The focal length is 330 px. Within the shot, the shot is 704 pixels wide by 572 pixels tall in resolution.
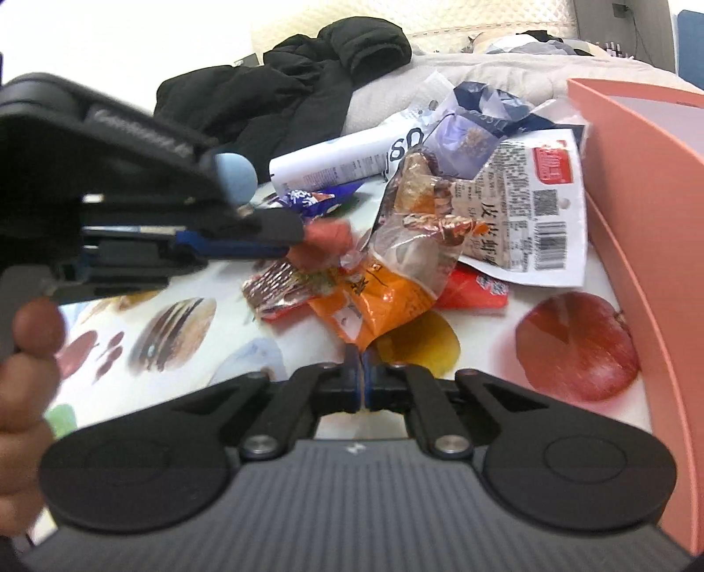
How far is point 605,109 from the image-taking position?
0.478ft

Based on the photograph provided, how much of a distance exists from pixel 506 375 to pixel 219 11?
2277 mm

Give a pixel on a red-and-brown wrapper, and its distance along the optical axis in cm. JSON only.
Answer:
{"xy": [273, 291], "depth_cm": 26.3}

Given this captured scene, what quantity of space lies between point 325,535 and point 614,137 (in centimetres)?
23.1

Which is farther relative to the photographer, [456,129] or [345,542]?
[456,129]

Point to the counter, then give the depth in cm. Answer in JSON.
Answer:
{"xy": [484, 349], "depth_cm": 17.9}

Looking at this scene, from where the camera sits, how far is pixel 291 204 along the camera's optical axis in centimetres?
32.2

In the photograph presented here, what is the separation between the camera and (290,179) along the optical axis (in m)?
0.381

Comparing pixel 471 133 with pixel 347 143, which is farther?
pixel 347 143

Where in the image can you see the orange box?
(638, 229)

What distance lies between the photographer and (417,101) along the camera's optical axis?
0.432 m

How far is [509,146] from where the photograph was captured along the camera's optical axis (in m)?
0.198

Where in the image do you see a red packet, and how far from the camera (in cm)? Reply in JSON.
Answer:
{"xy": [475, 288], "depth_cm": 20.8}

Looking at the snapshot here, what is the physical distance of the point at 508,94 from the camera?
240mm

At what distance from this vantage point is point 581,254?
16.8cm

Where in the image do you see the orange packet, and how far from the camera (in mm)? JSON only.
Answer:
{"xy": [379, 304], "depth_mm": 151}

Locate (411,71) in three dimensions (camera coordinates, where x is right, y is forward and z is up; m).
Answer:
(0.099, 0.509, 0.367)

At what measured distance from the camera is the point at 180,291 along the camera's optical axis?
326 millimetres

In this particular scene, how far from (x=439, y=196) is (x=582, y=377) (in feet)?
0.502

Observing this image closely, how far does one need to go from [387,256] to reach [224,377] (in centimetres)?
15.0

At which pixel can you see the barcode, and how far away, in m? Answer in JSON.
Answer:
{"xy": [541, 211], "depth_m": 0.190}

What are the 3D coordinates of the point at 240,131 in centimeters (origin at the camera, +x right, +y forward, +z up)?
(-20.0, 49.9, 24.2)

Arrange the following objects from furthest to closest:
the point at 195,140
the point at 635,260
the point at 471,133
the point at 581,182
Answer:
1. the point at 471,133
2. the point at 581,182
3. the point at 635,260
4. the point at 195,140
